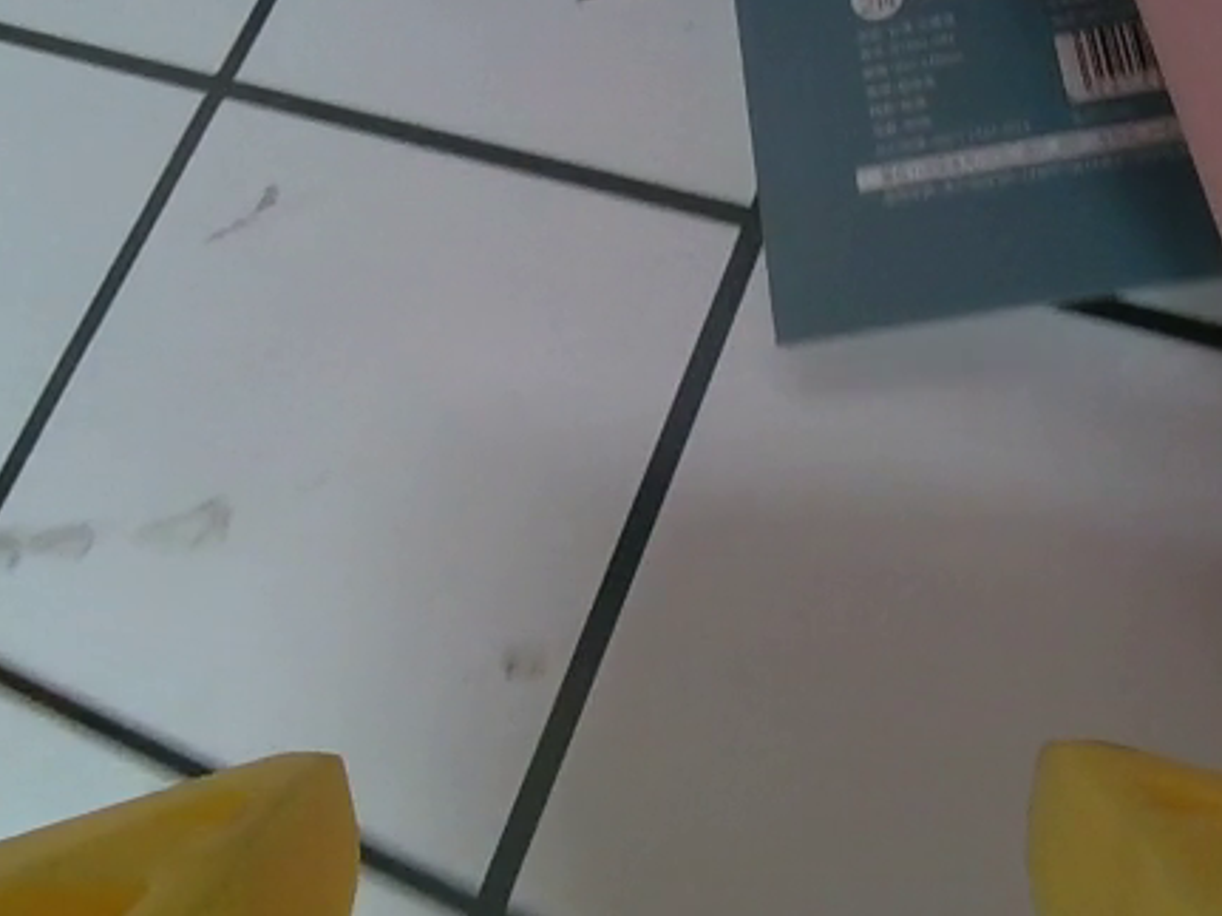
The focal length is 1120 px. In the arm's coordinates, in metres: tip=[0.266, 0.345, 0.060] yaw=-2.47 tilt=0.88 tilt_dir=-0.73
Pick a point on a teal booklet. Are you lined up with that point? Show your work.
Teal booklet: at (968, 15)
Spot straight below the gripper: (769, 824)
Error right in the image ≈ 0.036 m
Error up in the image ≈ 0.108 m
Image right, in the arm's axes = (cos(yaw), sin(yaw)) = (cos(-2.47), sin(-2.47)) = (-0.783, -0.622)
Image up, in the arm's axes = (-sin(yaw), cos(yaw)) = (0.622, -0.783)
Move = error right × image right + error up × image up = 0.036 × (-0.783, -0.622) + 0.108 × (0.622, -0.783) = (0.039, -0.107) m
Goal = tip + move = (0.266, 0.345) + (0.039, -0.107) = (0.305, 0.238) m
Length of the move = √(0.039² + (-0.107)²) = 0.114 m
Lined up (within 0.02 m)? 0.114 ≥ 0.02, so no
